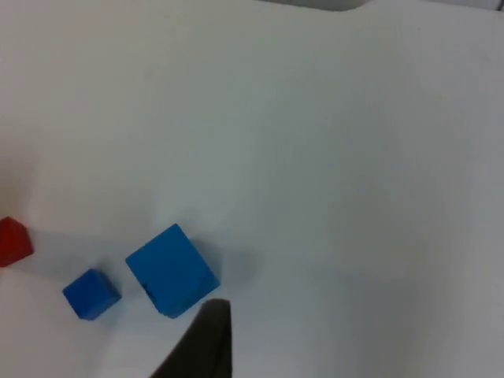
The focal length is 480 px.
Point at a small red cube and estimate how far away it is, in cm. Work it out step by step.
Location: (13, 241)
Edge pixels: (16, 220), (16, 261)
Apparent span = 261 - 220 = 41 px
Actual span ~ 3.4 cm
Depth = focal length * actual span / apparent span = 480 * 3.4 / 41 = 39.8 cm
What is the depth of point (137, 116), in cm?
46.2
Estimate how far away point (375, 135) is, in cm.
44.2
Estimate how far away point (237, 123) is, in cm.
45.4
